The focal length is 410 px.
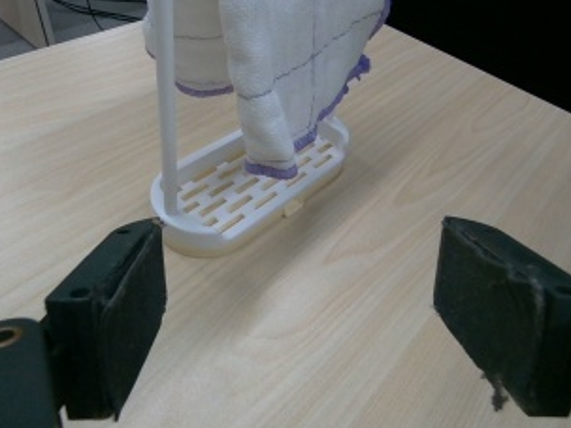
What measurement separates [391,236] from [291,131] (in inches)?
5.07

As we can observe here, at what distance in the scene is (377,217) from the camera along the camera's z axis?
300mm

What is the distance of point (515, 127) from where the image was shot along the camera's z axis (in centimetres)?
41.2

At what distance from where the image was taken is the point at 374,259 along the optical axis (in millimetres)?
275

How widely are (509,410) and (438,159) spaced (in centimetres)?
20.4

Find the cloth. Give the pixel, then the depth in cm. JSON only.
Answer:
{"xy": [285, 53], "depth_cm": 17.3}

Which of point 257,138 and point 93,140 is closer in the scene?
point 257,138

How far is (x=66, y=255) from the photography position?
0.781 feet

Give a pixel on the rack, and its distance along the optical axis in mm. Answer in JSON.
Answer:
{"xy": [247, 191], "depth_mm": 280}

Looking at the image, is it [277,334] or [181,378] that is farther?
[277,334]

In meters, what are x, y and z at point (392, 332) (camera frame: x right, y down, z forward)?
(0.063, 0.069, 0.242)

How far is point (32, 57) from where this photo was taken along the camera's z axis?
365 mm

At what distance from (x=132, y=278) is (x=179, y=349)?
152mm

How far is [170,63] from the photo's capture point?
0.545 ft

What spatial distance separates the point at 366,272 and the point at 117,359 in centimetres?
21.3

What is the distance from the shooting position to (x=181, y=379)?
20.3 centimetres

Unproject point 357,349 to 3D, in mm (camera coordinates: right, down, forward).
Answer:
(40, 76, 231)

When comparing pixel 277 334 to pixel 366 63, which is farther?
pixel 366 63

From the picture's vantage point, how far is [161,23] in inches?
6.05
